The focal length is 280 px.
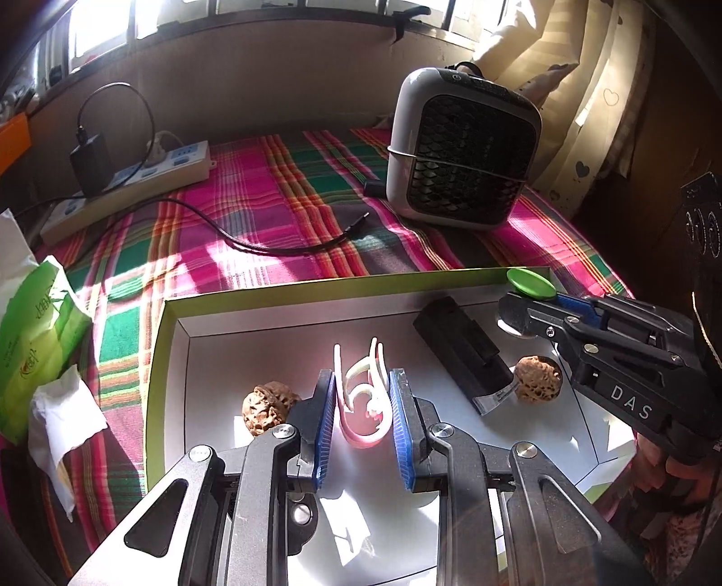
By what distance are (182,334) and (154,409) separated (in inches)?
2.00

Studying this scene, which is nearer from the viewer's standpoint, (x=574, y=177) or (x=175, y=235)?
(x=175, y=235)

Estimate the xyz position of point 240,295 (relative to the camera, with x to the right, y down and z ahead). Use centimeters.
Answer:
(-5.7, -0.6, 12.3)

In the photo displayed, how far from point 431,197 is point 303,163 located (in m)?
0.167

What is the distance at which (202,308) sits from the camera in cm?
12.3

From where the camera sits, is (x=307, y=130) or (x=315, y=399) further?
(x=307, y=130)

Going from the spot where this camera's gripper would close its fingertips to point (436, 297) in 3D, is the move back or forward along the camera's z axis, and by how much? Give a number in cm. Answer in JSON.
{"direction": "forward", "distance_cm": 2.7}

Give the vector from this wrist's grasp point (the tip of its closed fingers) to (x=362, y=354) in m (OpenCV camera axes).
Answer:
(0.001, -0.009, 0.017)

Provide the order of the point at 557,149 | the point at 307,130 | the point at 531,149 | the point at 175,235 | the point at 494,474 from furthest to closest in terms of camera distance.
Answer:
1. the point at 557,149
2. the point at 307,130
3. the point at 175,235
4. the point at 531,149
5. the point at 494,474

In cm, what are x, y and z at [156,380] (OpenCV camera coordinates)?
(-8.8, 3.2, 9.4)

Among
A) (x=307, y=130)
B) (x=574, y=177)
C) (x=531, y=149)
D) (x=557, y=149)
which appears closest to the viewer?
(x=531, y=149)

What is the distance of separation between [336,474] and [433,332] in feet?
0.284

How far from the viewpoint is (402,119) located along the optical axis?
16.1 cm

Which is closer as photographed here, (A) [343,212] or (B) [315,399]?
(B) [315,399]

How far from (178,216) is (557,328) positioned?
0.291 m

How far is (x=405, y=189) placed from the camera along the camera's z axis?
0.645ft

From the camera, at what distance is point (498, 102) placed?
135mm

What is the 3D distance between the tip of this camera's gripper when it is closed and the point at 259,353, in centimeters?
5.5

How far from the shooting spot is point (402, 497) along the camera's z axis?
0.345 feet

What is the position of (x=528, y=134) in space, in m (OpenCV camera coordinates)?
(0.125, -0.128, 0.149)

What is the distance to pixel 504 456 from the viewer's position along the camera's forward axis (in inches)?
2.61

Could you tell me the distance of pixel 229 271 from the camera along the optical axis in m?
0.171

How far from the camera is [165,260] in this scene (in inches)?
6.76

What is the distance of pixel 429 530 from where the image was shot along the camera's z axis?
9.5 centimetres

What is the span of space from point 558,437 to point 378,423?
11.7 cm

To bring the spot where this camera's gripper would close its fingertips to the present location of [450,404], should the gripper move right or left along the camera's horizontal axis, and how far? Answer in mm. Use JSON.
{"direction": "right", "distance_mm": 48}

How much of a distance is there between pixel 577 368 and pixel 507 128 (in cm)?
16.6
